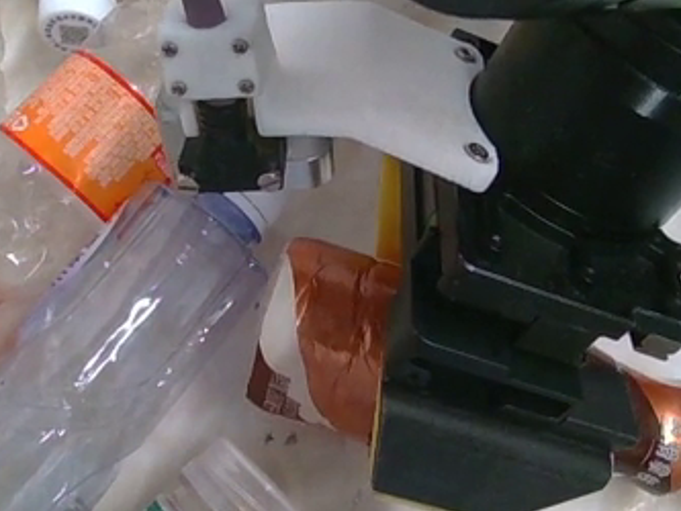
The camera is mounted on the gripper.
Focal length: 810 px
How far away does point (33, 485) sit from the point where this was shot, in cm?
The camera is 25.1 cm from point (33, 485).
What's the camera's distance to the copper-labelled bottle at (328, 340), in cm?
22.5 cm.
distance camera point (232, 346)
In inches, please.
Roughly 11.6 in from the viewpoint.
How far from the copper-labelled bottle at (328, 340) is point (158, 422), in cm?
Roughly 9.0 cm.
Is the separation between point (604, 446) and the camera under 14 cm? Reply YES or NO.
NO
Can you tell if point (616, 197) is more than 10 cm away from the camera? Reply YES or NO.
YES
